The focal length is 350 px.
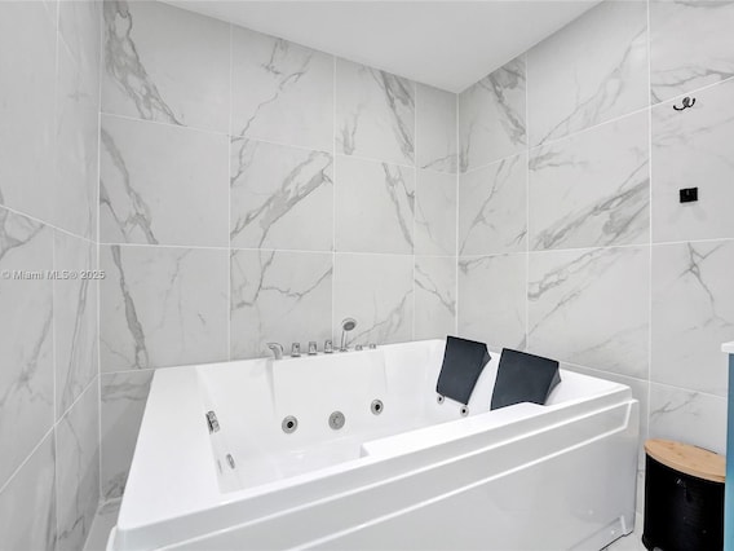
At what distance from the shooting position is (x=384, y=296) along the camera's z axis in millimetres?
2313

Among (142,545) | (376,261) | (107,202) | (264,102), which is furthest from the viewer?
(376,261)

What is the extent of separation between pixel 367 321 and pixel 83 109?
67.6 inches

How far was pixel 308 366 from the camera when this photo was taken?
6.22 ft

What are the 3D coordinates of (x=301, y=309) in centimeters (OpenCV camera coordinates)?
(-39, 20, 204)

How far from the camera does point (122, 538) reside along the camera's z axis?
0.60 m

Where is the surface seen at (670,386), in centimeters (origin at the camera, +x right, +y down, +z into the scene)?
(127, 47, 153)

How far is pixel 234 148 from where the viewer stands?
1845 millimetres

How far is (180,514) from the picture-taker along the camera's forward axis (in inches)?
25.5

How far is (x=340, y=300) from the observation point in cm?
216

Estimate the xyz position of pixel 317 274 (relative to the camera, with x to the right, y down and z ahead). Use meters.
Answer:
(-0.30, 0.00, 2.08)

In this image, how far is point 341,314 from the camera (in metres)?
2.17

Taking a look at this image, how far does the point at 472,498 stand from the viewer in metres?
0.99

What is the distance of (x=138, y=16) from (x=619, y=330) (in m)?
2.74

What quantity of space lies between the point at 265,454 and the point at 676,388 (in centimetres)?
185

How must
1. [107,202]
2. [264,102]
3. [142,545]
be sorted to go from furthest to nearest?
[264,102] > [107,202] > [142,545]

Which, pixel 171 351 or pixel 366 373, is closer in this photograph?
pixel 171 351

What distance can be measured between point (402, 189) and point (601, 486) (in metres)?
1.84

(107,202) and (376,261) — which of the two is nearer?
(107,202)

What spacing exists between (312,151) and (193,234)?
82 cm

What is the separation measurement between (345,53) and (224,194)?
3.74 feet

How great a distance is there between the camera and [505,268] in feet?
7.44

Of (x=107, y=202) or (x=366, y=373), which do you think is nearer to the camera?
(x=107, y=202)
